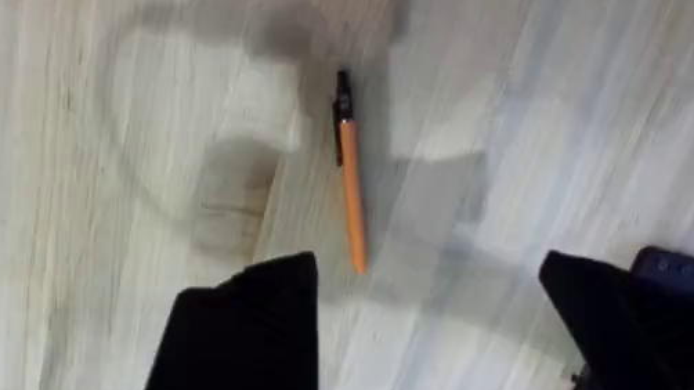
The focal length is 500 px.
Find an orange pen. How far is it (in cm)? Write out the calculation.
Pixel: (342, 107)
Endpoints: (339, 71), (359, 273)
Size in the image = sqrt((359 - 339)**2 + (273 - 71)**2) = 203 px
True size ~ 14.5 cm
Distance = focal length * true size / size in the image = 500 * 14.5 / 203 = 35.7 cm
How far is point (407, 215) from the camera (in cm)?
37.4
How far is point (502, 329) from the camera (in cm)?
40.6
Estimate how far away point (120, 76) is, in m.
0.337
